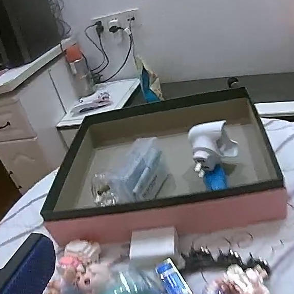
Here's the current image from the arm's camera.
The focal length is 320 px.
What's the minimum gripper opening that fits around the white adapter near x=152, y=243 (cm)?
5.4 centimeters

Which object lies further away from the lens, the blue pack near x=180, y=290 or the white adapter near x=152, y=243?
the white adapter

